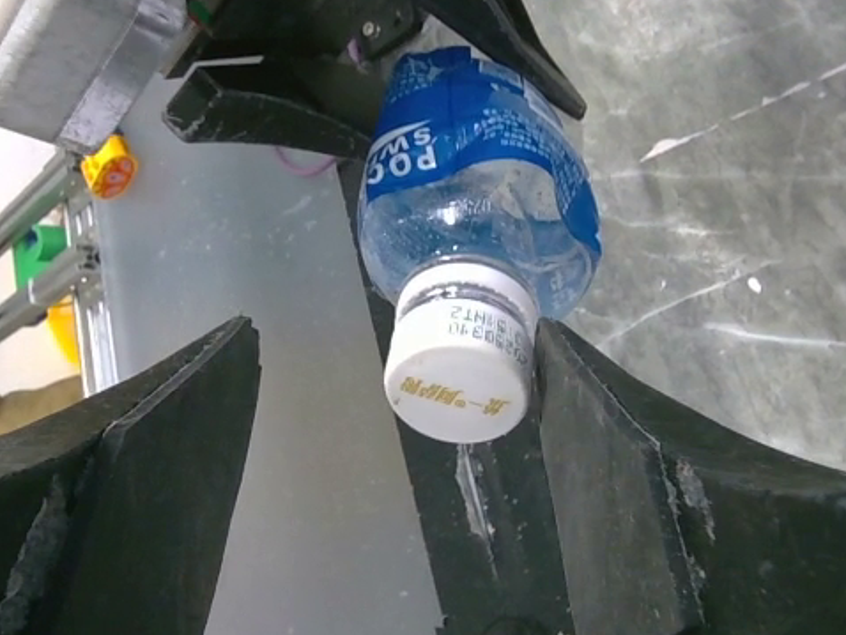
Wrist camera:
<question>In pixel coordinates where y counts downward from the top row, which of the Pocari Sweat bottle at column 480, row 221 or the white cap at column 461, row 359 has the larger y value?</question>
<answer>the white cap</answer>
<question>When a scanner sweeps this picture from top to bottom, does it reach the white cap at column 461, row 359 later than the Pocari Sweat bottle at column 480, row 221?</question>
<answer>yes</answer>
